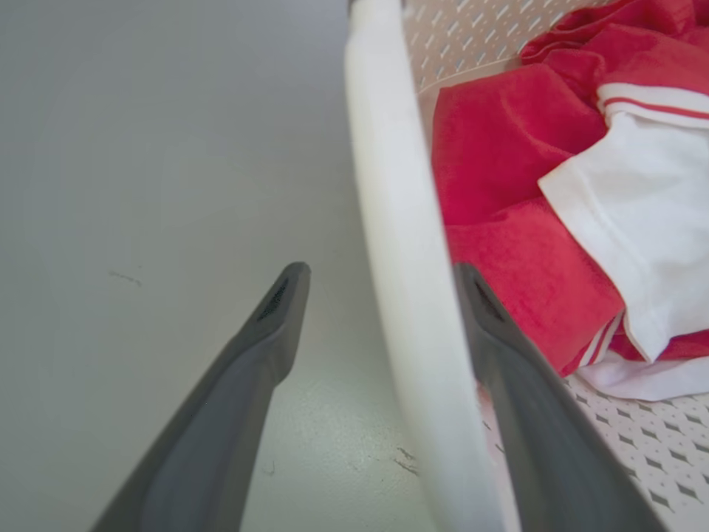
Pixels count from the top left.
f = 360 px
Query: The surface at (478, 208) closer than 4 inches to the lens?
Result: No
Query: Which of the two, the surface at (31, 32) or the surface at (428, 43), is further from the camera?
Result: The surface at (31, 32)
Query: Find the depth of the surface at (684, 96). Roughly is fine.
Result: Around 5 inches
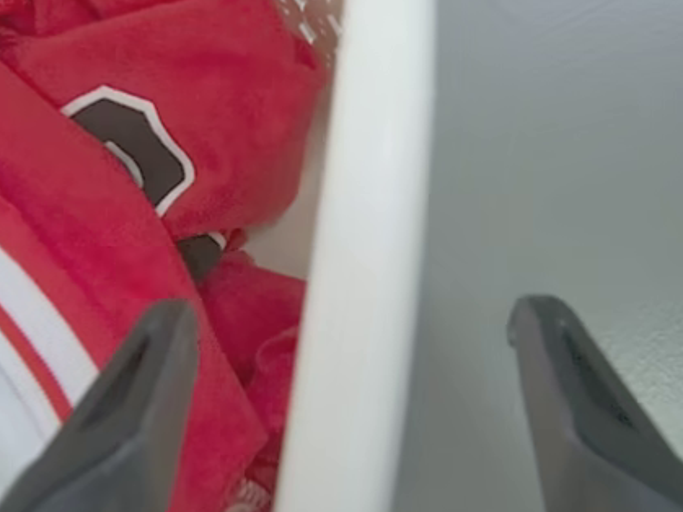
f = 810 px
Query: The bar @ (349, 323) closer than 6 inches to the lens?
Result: Yes
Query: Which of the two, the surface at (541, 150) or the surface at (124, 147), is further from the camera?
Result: The surface at (541, 150)
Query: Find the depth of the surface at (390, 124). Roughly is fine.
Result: Around 3 inches
